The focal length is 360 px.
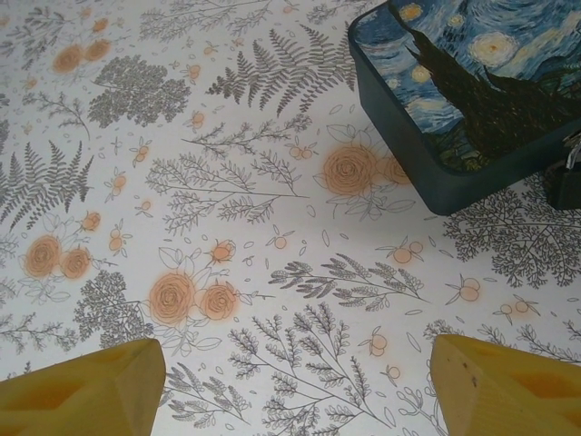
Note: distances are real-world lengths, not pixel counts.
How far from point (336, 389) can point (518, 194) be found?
0.179 metres

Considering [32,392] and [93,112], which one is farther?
[93,112]

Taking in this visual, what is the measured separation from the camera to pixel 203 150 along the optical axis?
0.319 metres

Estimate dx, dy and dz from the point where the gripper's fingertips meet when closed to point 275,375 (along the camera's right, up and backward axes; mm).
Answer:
(-13, -73, -149)

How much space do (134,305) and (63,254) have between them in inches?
3.82

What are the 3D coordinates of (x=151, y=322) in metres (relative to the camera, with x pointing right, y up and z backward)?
(-0.112, -0.083, -0.278)

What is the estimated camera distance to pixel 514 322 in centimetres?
21.7

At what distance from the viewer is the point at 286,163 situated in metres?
0.293

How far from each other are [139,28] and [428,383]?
446 millimetres

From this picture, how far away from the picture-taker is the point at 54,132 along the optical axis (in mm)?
378

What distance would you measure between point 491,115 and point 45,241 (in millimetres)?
377

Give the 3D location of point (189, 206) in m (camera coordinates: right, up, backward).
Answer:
(-0.089, 0.009, -0.304)

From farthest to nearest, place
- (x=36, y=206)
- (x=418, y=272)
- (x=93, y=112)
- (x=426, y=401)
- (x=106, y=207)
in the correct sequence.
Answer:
(x=93, y=112), (x=36, y=206), (x=106, y=207), (x=418, y=272), (x=426, y=401)

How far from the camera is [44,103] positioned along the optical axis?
398mm

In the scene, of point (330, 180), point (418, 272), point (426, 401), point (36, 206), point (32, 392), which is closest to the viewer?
point (32, 392)

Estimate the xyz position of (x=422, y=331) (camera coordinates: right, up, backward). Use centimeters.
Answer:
(8.4, -7.3, -22.8)

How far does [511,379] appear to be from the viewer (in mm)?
67

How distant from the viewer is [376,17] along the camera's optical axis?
0.729ft

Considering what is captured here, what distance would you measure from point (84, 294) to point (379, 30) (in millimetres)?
307

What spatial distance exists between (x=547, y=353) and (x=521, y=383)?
0.585 feet

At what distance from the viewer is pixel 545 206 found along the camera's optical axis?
0.765 feet

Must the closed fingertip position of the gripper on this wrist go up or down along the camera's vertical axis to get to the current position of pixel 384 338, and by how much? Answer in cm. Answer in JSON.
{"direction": "down", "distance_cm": 4.4}

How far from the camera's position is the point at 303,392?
23.5 cm

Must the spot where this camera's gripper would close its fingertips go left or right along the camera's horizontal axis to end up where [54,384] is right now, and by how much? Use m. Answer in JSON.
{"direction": "left", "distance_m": 0.050}

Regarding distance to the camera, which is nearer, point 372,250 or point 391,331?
point 391,331

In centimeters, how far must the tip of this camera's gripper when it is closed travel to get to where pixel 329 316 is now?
15.8

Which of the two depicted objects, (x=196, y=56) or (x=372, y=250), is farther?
(x=196, y=56)
